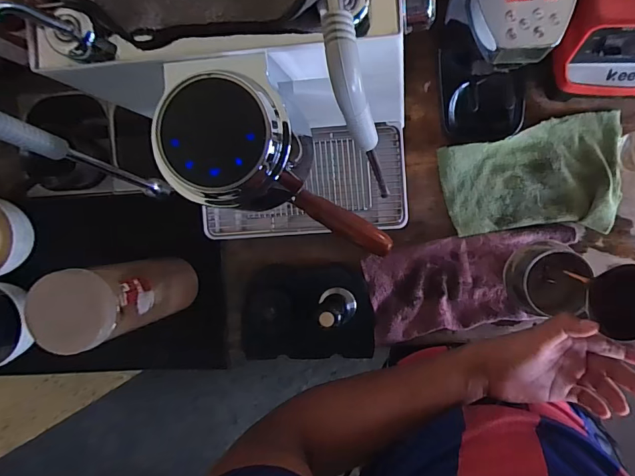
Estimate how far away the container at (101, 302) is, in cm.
53.1
